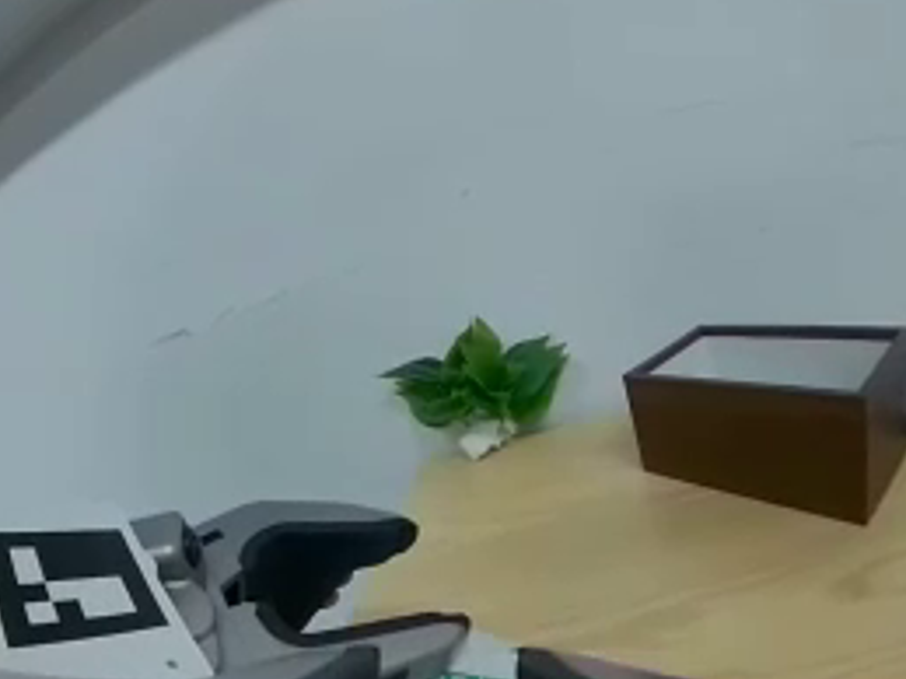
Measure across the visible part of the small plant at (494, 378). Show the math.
Actual size ≈ 18.9 cm
Edge pixels: (420, 421), (557, 343)
Apparent size = √((557 − 420)² + (421 − 343)²) = 158 px
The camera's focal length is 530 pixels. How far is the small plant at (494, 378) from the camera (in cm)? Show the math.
Distance = focal length × actual size ÷ apparent size = 530 × 18.9 ÷ 158 = 63.4 cm
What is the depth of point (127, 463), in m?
0.82
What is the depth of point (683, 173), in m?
0.53
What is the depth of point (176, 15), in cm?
56.0
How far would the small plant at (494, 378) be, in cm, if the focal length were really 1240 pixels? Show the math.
Distance = focal length × actual size ÷ apparent size = 1240 × 18.9 ÷ 158 = 148.3 cm
